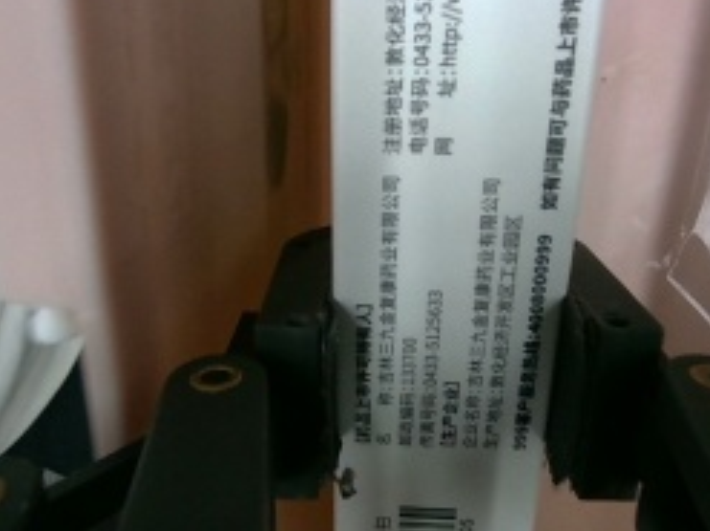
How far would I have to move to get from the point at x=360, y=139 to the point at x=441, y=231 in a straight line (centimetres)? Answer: 1.3
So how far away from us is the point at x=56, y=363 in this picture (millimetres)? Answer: 291
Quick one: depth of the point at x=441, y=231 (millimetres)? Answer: 68
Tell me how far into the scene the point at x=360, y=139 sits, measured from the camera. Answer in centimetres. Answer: 6.4
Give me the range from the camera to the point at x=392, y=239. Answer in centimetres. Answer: 6.8
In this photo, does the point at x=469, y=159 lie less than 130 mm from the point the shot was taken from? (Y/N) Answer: Y.
